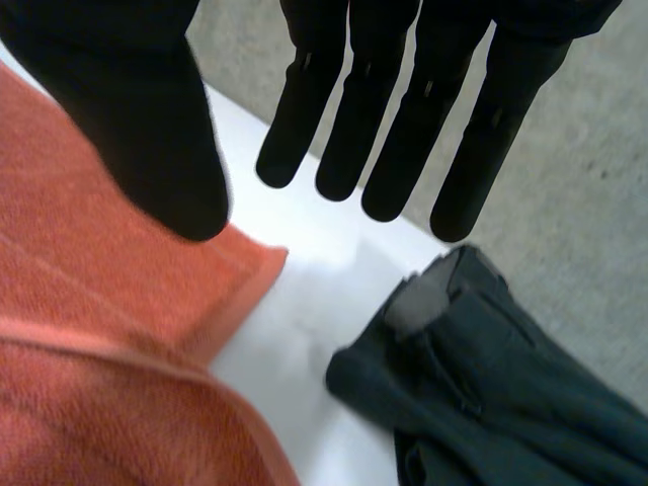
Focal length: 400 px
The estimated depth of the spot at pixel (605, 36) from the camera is 447 millimeters.
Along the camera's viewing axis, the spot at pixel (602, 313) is 566 millimeters out.
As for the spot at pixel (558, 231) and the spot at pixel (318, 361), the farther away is the spot at pixel (558, 231).
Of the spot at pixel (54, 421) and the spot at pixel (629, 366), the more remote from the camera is the spot at pixel (629, 366).
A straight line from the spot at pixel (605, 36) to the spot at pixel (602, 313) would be 365 millimeters long.
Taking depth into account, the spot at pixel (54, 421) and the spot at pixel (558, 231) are 587 millimeters apart.
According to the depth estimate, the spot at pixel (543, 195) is 536 millimeters from the camera.
